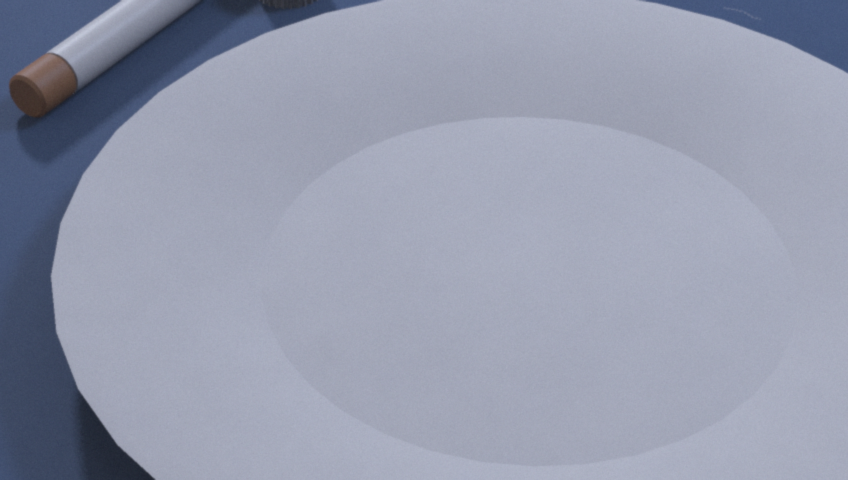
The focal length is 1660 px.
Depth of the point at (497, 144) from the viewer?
roughly 47.2 cm
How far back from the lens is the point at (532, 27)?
roughly 50.2 cm
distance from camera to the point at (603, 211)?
roughly 44.8 cm
